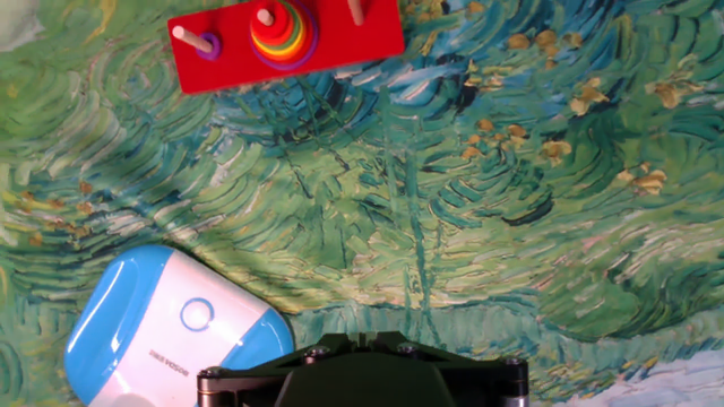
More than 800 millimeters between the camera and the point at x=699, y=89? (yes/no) no
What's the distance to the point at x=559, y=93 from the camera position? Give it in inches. About 15.9 inches.
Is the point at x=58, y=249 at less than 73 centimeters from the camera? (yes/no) yes
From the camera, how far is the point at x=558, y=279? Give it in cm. Its depth is about 42.0 centimeters.
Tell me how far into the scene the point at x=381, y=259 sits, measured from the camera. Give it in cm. It's roughly 42.9 centimeters from the lens.
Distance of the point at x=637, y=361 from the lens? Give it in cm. 42.3 centimeters from the camera.
